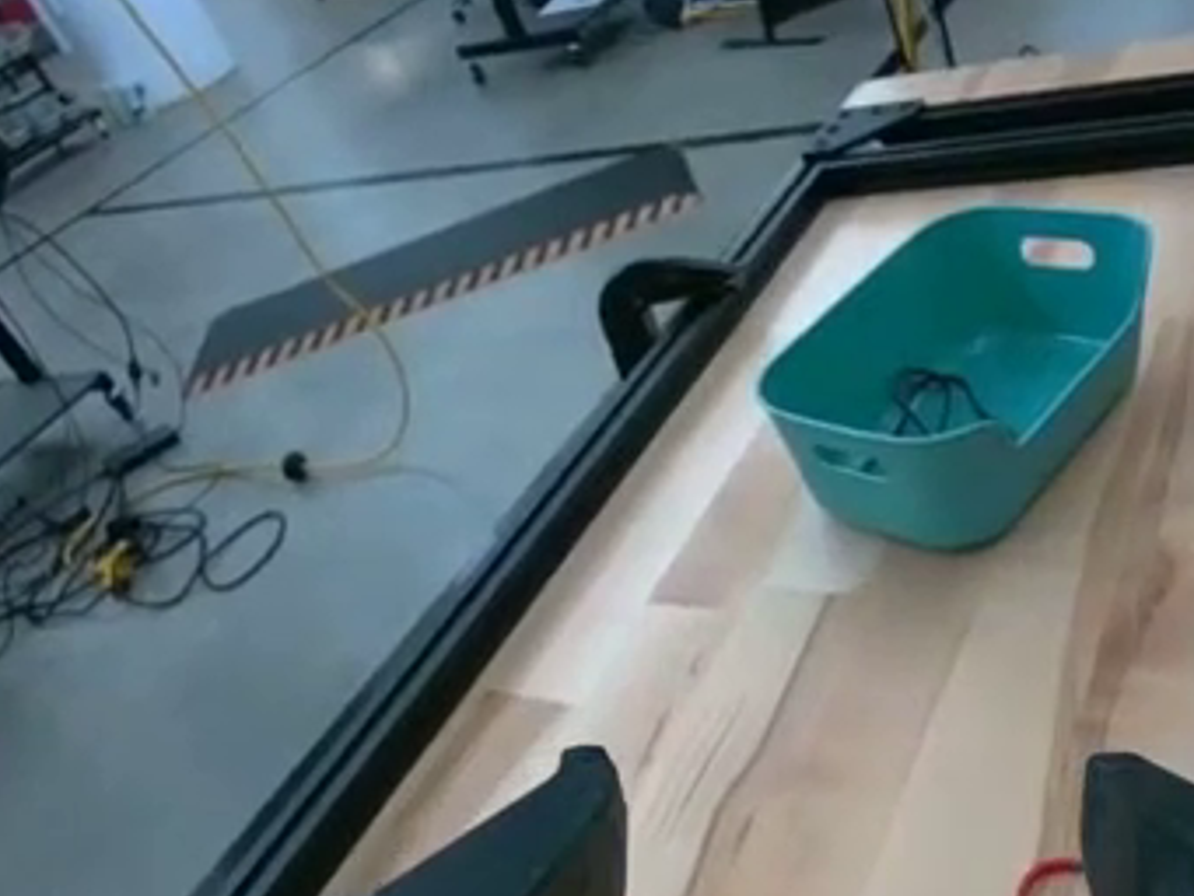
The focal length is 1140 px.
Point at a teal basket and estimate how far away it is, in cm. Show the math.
Location: (936, 397)
Opposite edges: (826, 510), (1123, 214)
Apparent size = √((1123 - 826)² + (510 - 214)²) = 419 px
Real size ≈ 16.6 cm
Distance from the camera = focal length · real size / apparent size = 1140 · 16.6 / 419 = 45.2 cm
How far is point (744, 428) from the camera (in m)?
0.52
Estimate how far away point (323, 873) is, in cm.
38.7
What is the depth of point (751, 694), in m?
0.40
